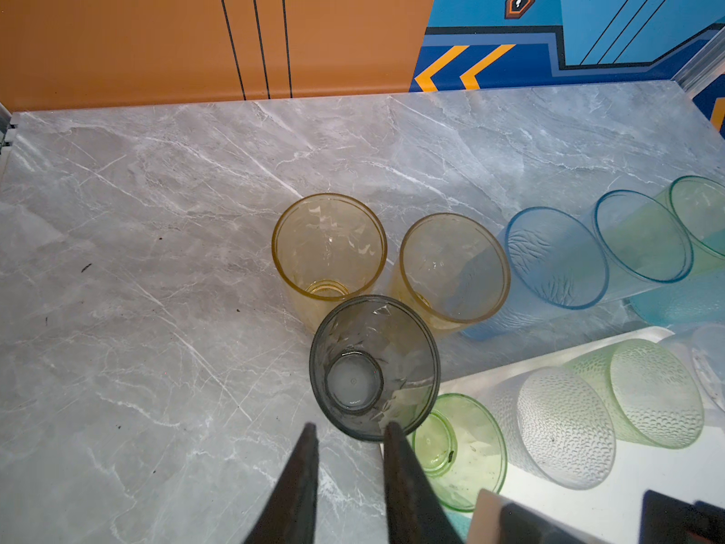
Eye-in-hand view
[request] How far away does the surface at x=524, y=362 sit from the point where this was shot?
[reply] The camera is 33.9 centimetres from the surface at x=524, y=362.
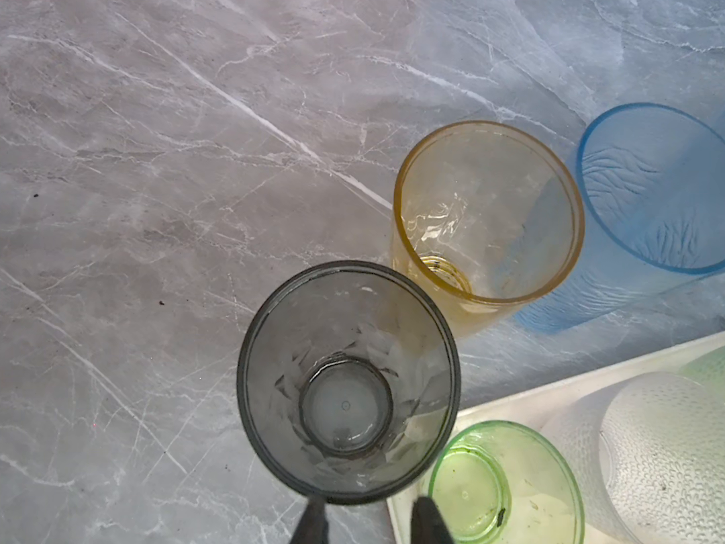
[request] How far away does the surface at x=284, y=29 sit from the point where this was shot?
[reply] The camera is 40.3 centimetres from the surface at x=284, y=29.
